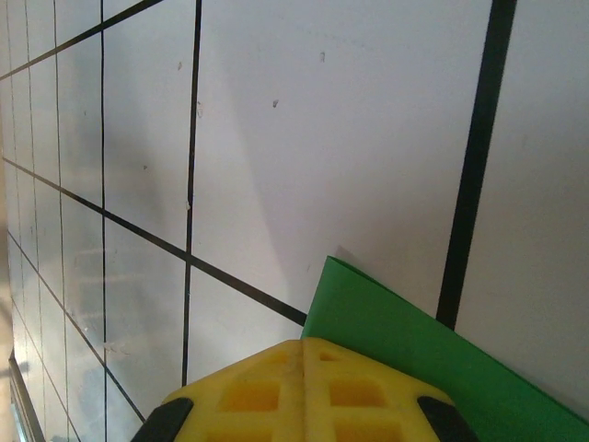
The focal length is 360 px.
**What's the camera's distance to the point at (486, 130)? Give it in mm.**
about 63 millimetres

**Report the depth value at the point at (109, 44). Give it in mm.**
about 187 millimetres

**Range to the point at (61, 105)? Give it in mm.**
about 261 millimetres

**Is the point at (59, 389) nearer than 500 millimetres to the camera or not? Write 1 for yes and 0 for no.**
1

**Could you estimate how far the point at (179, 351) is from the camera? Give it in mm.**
about 154 millimetres

